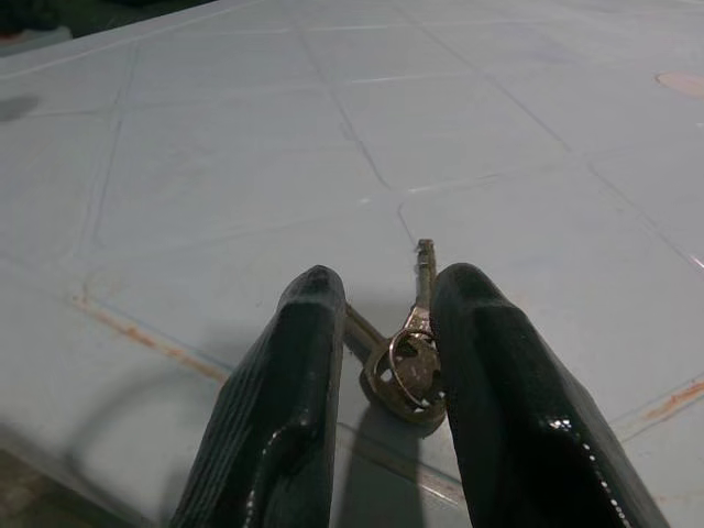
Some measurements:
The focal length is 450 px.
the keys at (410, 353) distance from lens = 4.7 inches
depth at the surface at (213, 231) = 6.5 inches
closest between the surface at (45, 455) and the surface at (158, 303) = the surface at (45, 455)
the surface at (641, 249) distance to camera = 6.9 inches
